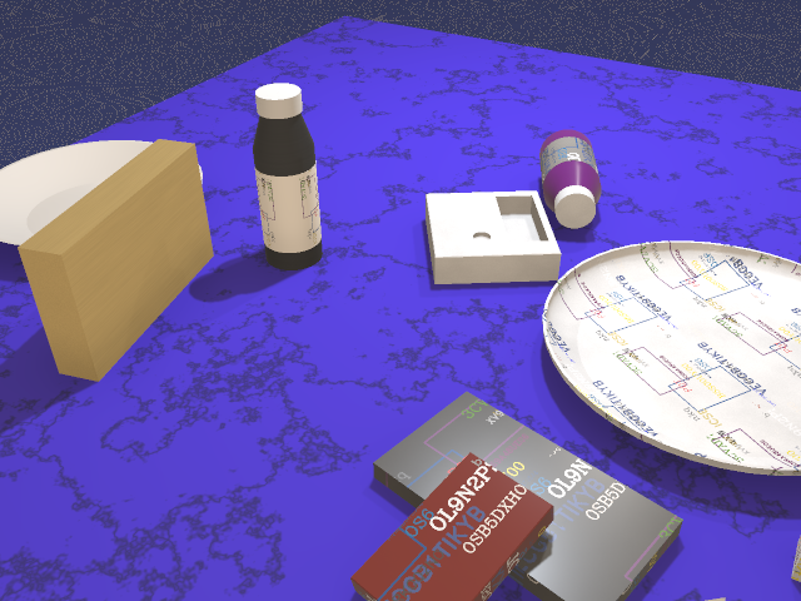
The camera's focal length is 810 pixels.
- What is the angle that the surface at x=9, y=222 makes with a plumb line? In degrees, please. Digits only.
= 63
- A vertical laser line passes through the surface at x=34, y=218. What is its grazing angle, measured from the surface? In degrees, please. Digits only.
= 89
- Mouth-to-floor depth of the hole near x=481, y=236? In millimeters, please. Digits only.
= 3
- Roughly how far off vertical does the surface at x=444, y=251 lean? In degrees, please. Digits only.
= 88
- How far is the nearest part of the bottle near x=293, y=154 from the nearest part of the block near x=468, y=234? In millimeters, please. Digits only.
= 80
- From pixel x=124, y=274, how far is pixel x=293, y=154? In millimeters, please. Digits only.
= 134
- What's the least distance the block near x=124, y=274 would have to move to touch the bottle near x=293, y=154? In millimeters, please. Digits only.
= 39
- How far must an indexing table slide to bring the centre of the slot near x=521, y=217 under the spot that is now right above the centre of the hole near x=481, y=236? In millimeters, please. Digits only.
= 41
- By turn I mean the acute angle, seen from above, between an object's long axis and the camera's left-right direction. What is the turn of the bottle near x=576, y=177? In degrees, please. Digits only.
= 85
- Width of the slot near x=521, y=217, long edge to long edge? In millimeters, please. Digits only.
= 29
